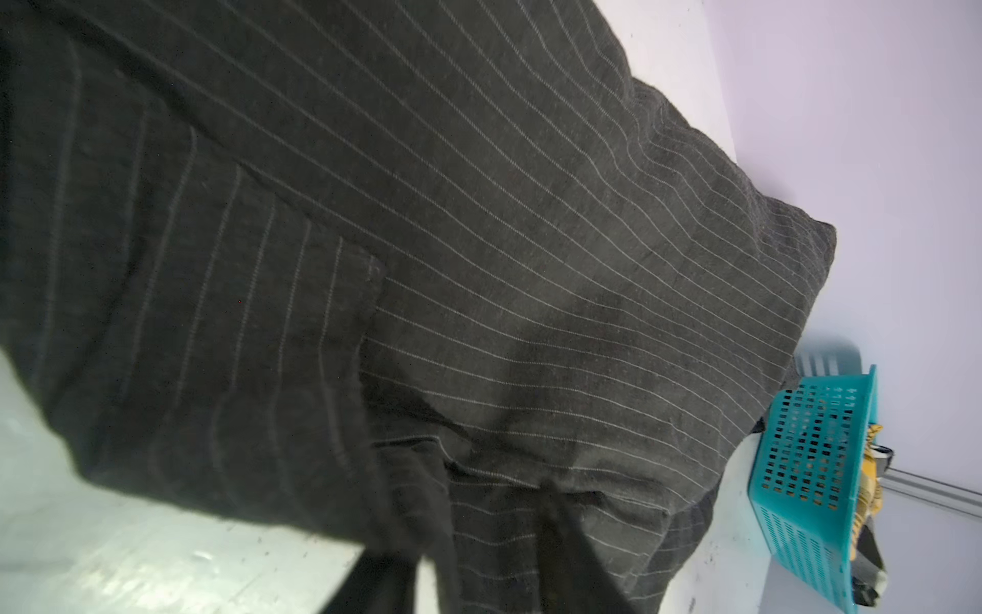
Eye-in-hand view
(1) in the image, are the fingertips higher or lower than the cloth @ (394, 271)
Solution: lower
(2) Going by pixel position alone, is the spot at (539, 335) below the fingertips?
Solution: no
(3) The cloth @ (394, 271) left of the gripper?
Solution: yes
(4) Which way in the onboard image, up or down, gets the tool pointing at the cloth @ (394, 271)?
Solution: up
